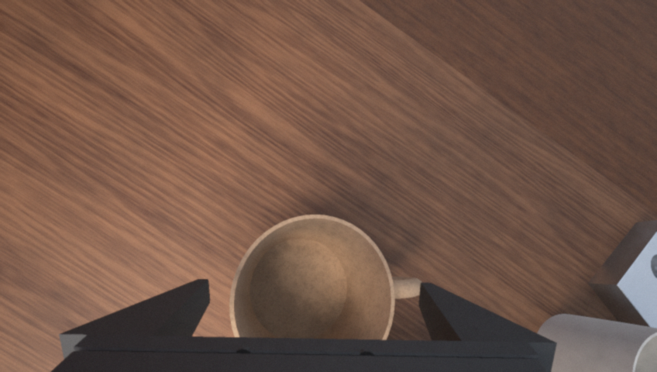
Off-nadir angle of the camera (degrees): 19
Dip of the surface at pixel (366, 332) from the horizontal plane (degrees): 85
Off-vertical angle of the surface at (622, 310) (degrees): 0
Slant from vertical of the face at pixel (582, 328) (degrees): 1
